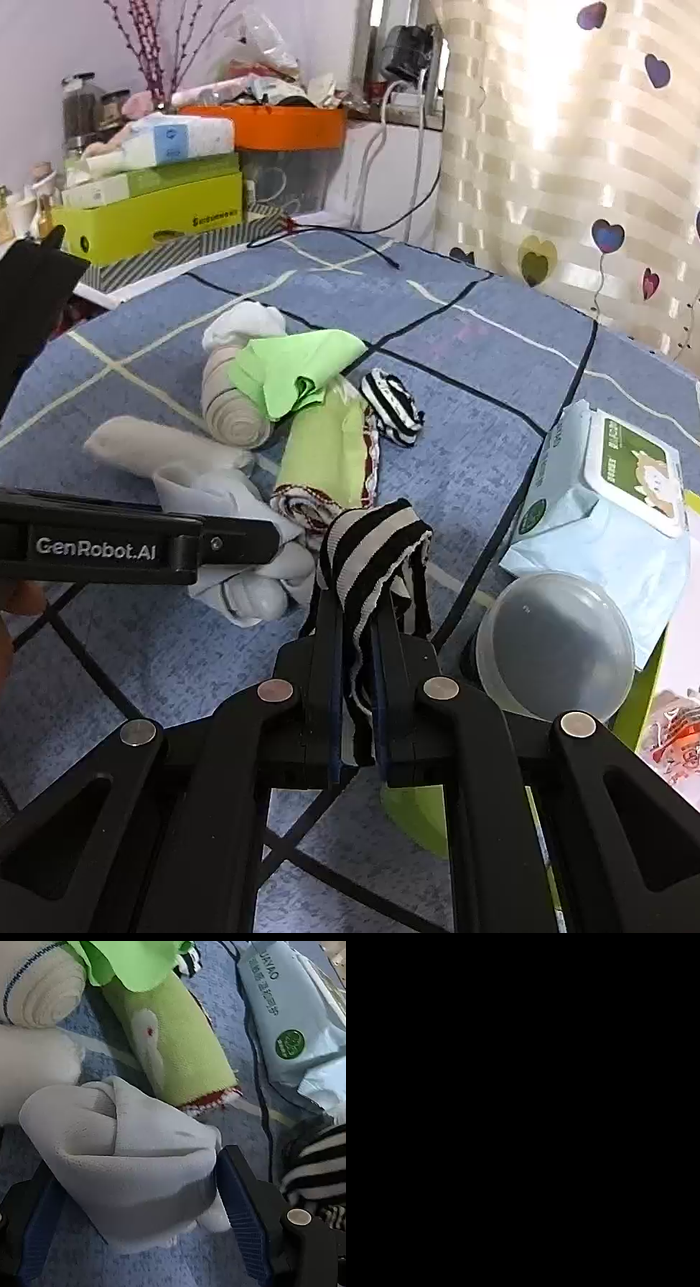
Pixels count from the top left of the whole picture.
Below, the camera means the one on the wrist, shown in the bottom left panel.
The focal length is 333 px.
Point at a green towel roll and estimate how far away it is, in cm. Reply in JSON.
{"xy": [175, 1040], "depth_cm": 12.9}
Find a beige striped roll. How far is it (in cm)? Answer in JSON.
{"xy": [7, 965], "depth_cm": 10.7}
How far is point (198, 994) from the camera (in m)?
0.235
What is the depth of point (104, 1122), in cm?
9.7
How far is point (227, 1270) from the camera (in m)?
0.144
